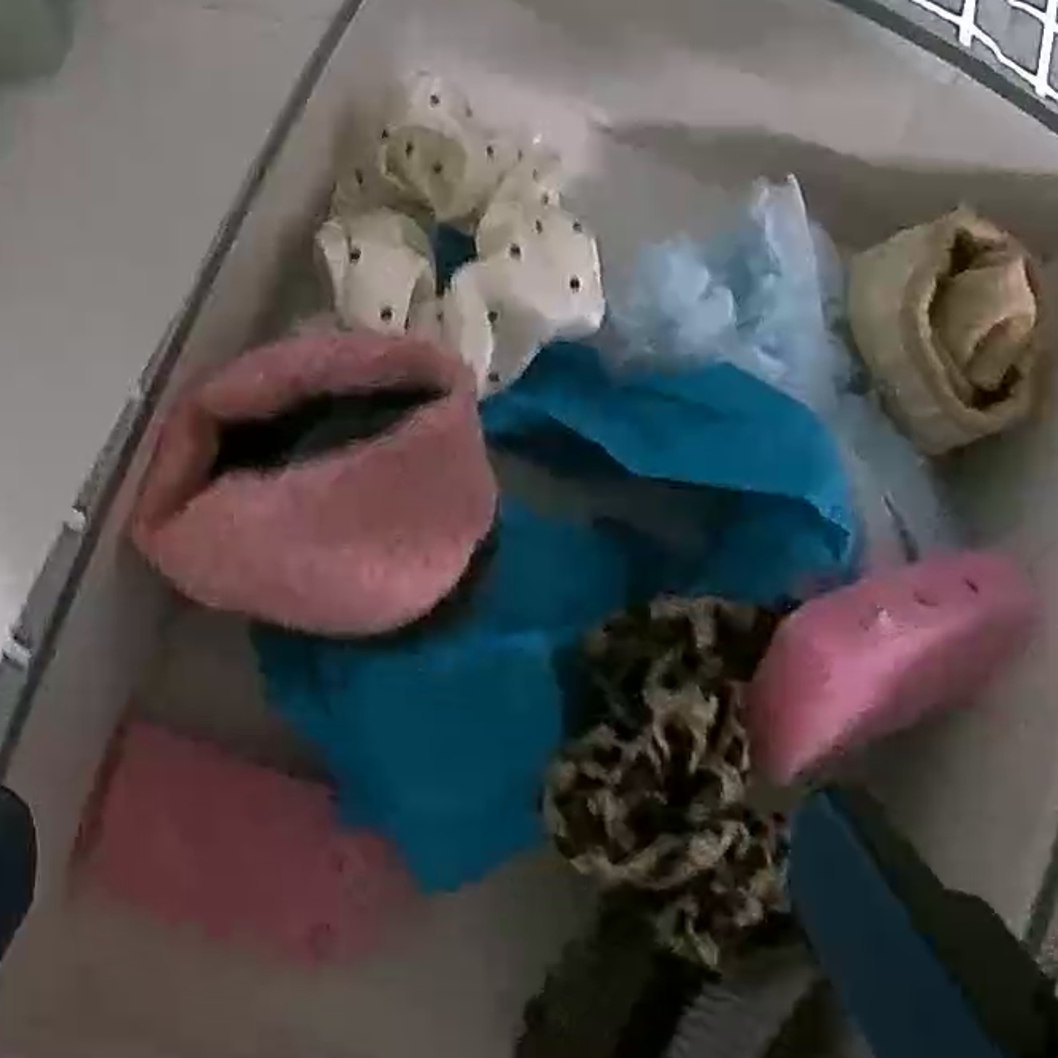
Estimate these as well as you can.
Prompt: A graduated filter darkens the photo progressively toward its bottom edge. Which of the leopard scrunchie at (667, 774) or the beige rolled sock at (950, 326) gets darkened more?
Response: the leopard scrunchie

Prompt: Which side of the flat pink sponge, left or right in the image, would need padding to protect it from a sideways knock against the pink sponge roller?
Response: right

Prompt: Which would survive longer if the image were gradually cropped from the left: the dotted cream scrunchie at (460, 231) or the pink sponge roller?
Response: the pink sponge roller

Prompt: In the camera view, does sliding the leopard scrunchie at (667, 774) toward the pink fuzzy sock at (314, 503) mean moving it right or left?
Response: left

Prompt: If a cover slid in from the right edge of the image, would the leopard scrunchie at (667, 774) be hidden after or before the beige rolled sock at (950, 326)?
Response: after

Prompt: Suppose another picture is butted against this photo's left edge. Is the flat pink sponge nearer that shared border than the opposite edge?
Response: yes

